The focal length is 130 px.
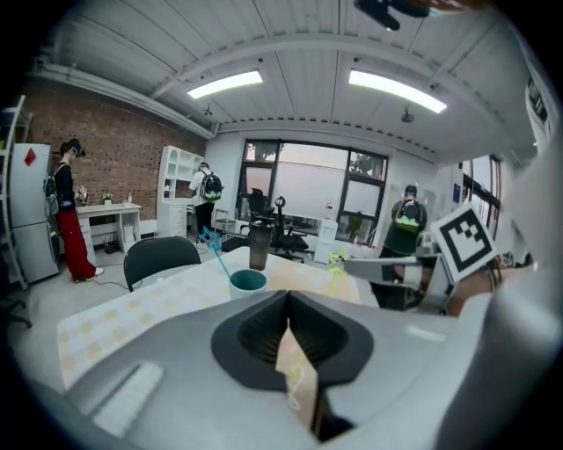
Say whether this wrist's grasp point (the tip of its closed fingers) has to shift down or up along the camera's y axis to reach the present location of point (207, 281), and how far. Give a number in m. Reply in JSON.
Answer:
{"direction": "down", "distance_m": 0.131}

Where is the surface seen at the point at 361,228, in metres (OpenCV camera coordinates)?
(1.741, 0.071, 2.813)

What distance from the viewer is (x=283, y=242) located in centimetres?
201.9

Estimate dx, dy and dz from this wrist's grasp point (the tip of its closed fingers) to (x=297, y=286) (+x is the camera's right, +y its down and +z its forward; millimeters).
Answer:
(37, 167, 336)

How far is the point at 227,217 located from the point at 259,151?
1821 millimetres

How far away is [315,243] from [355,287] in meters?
2.29

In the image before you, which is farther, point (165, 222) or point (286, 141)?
point (286, 141)

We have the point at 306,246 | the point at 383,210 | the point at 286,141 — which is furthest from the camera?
the point at 286,141

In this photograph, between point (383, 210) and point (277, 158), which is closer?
point (383, 210)

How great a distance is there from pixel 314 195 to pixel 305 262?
151.7cm

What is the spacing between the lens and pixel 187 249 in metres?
0.72

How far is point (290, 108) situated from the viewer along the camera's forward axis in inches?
82.08

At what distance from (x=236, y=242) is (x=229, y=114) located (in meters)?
2.89

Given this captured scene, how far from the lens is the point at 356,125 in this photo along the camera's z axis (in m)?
2.17

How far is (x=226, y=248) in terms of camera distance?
146.7 cm

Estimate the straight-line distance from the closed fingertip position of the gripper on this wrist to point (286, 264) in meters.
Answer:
0.51

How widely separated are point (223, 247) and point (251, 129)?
2.77m

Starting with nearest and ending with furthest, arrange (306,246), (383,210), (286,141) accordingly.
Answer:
(306,246), (383,210), (286,141)

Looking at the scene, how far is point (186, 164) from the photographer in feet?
7.88

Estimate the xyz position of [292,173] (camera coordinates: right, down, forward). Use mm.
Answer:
(172, -1211, 3001)

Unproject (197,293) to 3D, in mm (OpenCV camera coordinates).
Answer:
(-251, 196, 316)

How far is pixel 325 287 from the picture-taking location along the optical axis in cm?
46.0

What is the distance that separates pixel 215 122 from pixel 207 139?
0.52 m

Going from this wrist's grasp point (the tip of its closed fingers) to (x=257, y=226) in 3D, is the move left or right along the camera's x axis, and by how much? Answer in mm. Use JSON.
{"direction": "left", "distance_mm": 109}

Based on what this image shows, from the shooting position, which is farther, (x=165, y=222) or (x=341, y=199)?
(x=341, y=199)

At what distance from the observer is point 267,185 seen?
123.89 inches

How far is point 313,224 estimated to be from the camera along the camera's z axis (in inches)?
120.46
